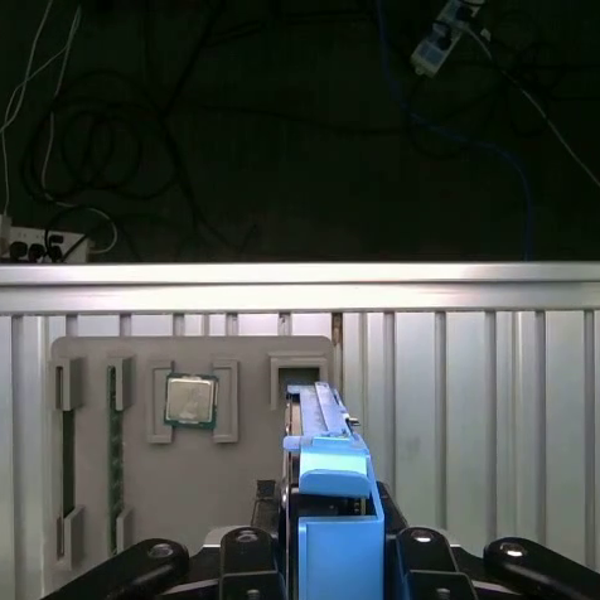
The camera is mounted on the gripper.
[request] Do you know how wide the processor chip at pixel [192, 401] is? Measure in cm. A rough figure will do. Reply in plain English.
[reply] About 4cm, judging by the image.
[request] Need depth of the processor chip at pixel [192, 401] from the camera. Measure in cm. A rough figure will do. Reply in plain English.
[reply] I'd estimate 35cm.
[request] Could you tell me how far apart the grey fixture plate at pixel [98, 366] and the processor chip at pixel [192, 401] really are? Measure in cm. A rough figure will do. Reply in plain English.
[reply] About 7cm, straight-line.
